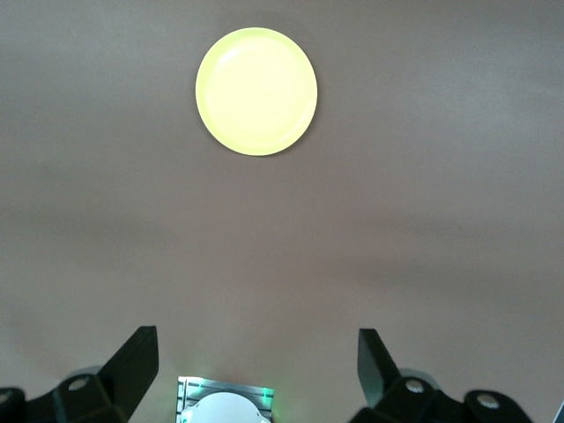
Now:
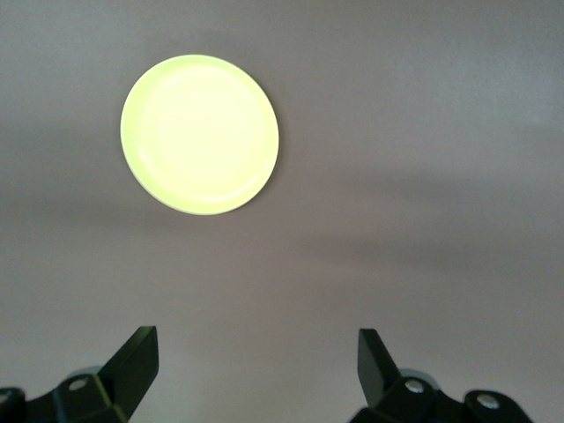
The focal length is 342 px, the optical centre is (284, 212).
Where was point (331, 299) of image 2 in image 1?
[355, 237]
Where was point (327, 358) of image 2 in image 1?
[349, 292]
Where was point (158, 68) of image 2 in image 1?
[228, 38]
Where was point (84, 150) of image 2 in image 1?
[163, 103]
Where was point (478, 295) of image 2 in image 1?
[480, 239]
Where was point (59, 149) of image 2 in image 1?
[144, 102]
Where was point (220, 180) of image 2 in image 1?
[269, 130]
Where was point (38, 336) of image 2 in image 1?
[110, 262]
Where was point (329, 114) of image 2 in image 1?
[358, 78]
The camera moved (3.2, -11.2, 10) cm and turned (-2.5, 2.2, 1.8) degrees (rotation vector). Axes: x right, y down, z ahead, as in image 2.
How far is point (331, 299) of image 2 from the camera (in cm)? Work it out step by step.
Same point in image 1: (355, 237)
Lens distortion: small
Without the rotation = (355, 237) rotated by (2.5, -2.2, -1.8) degrees = (342, 220)
Shift in y = 220 - 299 = -79 px
Pixels from centre = 220 - 212 = 8 px
Depth = (focal length * move down - pixels from centre * move ahead) / shift = (342 * (-11.2) - 8 * 10) / (-79) = (-3830.4 - 80) / (-79) = -3910.4 / (-79) = 49.5 cm
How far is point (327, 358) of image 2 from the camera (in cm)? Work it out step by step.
Same point in image 1: (349, 292)
Lens distortion: small
Without the rotation = (349, 292) rotated by (2.5, -2.2, -1.8) degrees = (337, 274)
Shift in y = 274 - 358 = -84 px
Pixels from centre = 274 - 212 = 62 px
Depth = (focal length * move down - pixels from centre * move ahead) / shift = (342 * (-11.2) - 62 * 10) / (-84) = (-3830.4 - 620) / (-84) = -4450.4 / (-84) = 53.0 cm
